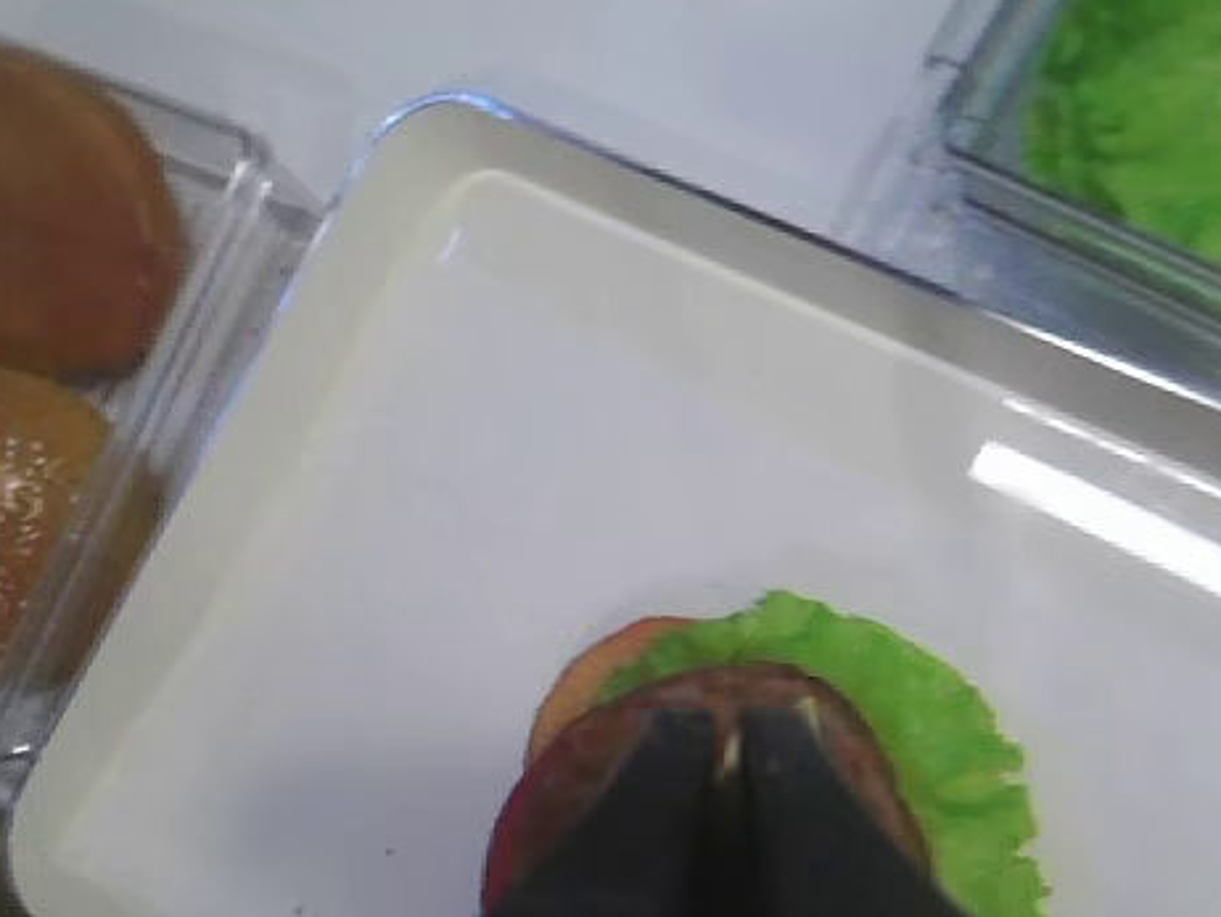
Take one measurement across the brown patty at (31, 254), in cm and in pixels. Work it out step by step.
Physical span ≈ 8.6 cm
Opposite edges: (31, 54), (31, 368)
Span in the image = 368 - 54 = 314 px
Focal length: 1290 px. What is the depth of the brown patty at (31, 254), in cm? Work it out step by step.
Depth = focal length · physical span / span in the image = 1290 · 8.6 / 314 = 35.3 cm
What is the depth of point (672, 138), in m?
0.354
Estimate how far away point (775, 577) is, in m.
0.322
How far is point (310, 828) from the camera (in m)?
0.347
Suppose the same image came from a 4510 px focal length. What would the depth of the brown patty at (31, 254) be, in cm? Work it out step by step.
Depth = focal length · physical span / span in the image = 4510 · 8.6 / 314 = 123.5 cm
